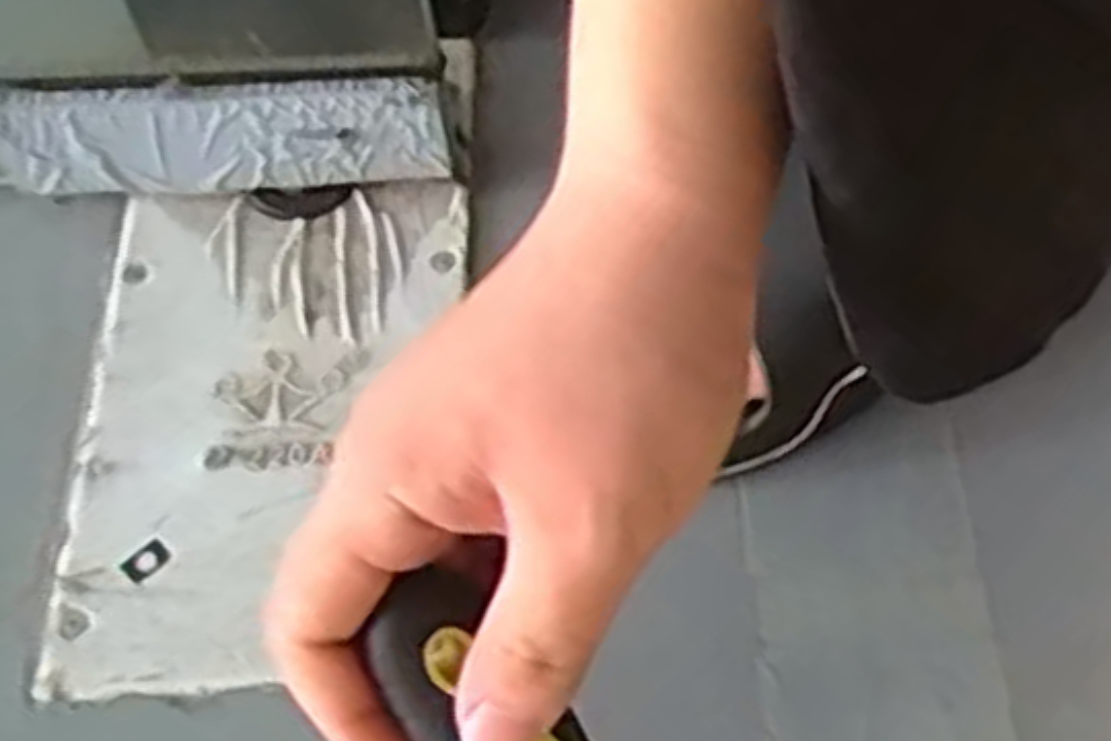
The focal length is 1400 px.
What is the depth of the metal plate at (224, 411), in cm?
47.7
